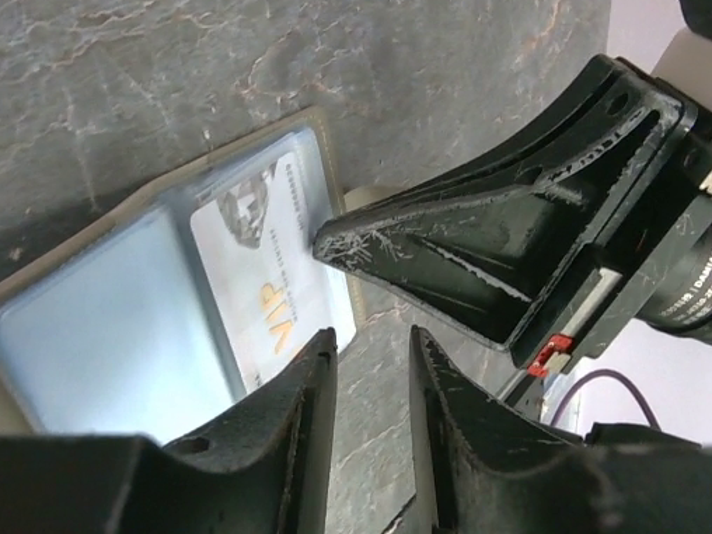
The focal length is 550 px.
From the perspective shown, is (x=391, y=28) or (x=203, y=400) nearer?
(x=203, y=400)

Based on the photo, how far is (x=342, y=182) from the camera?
0.237 m

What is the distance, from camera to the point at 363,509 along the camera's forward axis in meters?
0.300

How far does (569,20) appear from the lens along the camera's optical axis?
0.442m

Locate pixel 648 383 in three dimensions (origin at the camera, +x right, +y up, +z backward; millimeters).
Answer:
(370, -147, -676)

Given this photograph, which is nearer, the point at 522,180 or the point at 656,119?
the point at 656,119

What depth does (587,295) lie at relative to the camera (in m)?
0.174

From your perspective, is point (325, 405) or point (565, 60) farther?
point (565, 60)

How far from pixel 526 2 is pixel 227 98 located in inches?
10.69

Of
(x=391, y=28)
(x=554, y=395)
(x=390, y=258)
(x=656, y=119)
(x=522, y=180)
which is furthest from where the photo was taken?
(x=554, y=395)

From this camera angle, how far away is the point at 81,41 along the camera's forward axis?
0.460 ft

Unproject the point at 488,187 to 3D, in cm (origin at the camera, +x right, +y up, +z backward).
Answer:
(4.4, 2.6, -18.0)

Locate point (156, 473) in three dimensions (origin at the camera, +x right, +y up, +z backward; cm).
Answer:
(-1.3, -1.4, -3.7)

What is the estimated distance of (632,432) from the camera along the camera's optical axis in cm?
39.5

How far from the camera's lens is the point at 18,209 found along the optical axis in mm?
135

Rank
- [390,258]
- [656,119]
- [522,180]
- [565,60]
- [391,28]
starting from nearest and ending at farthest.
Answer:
[656,119]
[522,180]
[390,258]
[391,28]
[565,60]

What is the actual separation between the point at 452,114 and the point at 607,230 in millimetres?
156

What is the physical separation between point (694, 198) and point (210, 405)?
161mm

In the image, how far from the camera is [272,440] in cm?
7.5

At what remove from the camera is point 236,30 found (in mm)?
178

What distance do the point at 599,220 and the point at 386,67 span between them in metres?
0.125

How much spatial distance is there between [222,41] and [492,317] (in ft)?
0.436

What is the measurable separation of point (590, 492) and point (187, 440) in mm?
59
